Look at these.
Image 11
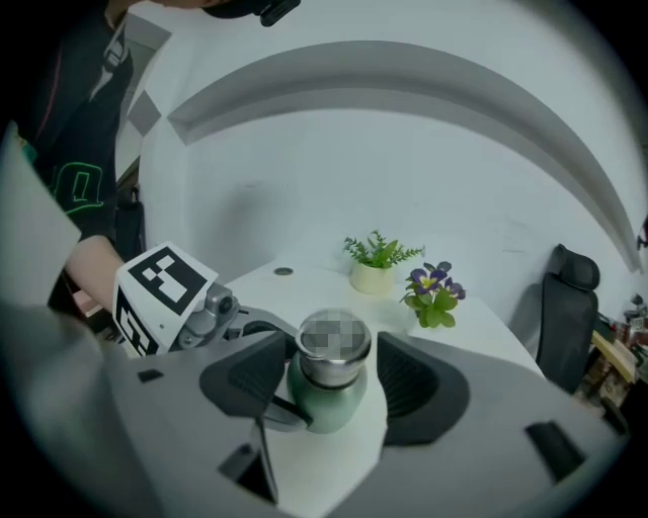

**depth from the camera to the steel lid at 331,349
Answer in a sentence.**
From the viewpoint of this photo, the steel lid at 331,349 is 87 millimeters away.

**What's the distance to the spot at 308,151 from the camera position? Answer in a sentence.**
Along the camera's viewing axis, the spot at 308,151 is 468 millimeters out.

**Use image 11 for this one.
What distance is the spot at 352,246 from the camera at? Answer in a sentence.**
The depth of the spot at 352,246 is 448 millimeters.

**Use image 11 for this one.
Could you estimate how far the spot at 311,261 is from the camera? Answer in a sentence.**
From where the picture was taken, the spot at 311,261 is about 581 millimeters away.

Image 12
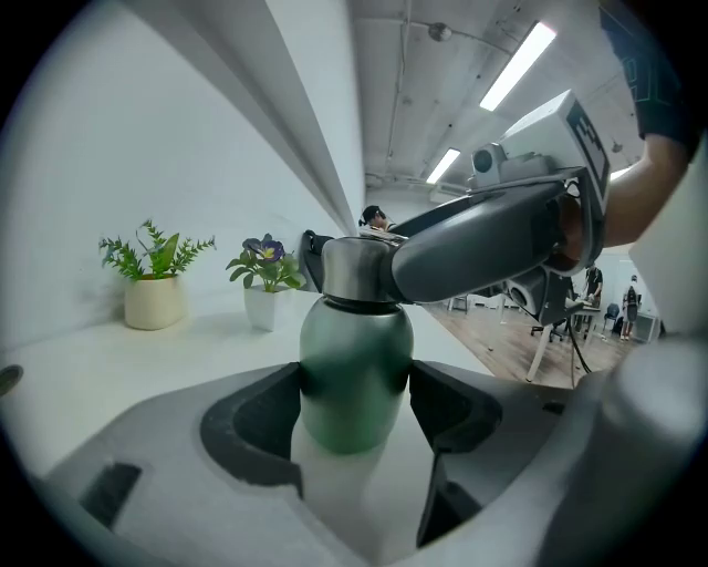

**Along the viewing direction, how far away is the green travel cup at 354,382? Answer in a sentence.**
From the look of it, the green travel cup at 354,382 is 71 millimeters from the camera.

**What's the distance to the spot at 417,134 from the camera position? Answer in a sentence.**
The spot at 417,134 lies at roughly 2365 millimeters from the camera.

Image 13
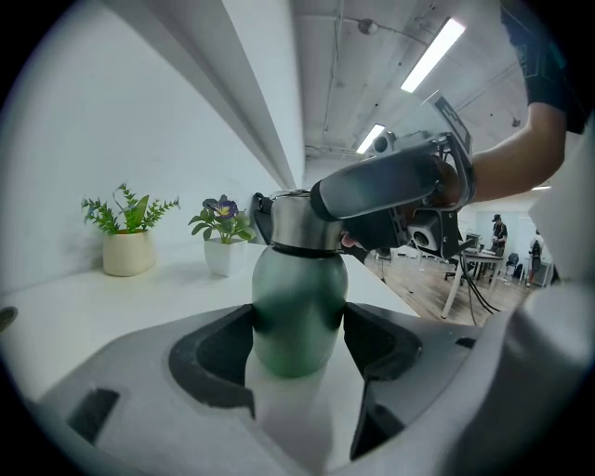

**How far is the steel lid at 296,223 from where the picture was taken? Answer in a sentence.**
The camera sees the steel lid at 296,223 at a depth of 75 millimeters.

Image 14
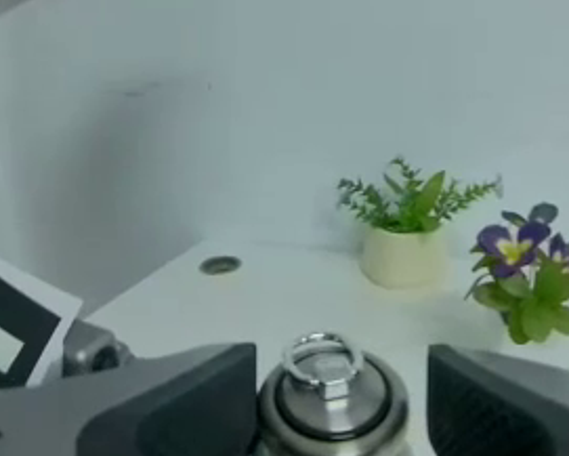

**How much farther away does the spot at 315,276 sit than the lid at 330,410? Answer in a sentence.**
From the viewpoint, the spot at 315,276 is farther than the lid at 330,410 by approximately 377 millimeters.

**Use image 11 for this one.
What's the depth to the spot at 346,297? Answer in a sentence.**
From the look of it, the spot at 346,297 is 398 millimeters from the camera.

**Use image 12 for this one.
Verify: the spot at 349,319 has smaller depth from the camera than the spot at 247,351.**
yes

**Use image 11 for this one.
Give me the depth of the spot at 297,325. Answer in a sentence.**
The image puts the spot at 297,325 at a depth of 286 millimeters.

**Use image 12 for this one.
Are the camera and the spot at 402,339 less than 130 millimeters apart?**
yes

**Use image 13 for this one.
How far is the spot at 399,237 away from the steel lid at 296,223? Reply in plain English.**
Straight-line distance, the spot at 399,237 to the steel lid at 296,223: 149 millimeters.

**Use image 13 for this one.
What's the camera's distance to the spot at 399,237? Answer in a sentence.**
The distance between the camera and the spot at 399,237 comes out to 151 millimeters.

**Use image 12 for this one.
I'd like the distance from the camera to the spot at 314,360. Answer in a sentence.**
The range from the camera to the spot at 314,360 is 77 millimeters.

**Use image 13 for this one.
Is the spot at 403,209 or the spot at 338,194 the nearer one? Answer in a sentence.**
Between the spot at 403,209 and the spot at 338,194, the one closer to the camera is the spot at 338,194.

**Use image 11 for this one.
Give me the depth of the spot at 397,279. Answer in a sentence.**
The range from the camera to the spot at 397,279 is 501 millimeters.

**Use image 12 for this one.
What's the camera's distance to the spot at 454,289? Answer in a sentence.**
The distance between the lens and the spot at 454,289 is 56 millimeters.

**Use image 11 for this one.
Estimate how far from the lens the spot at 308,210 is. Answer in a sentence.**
The camera is separated from the spot at 308,210 by 529 millimeters.

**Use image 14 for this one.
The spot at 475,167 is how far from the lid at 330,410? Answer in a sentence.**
The lid at 330,410 and the spot at 475,167 sit about 481 millimeters from each other.

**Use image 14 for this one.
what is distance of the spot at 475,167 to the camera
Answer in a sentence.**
The spot at 475,167 sits 447 millimeters from the camera.

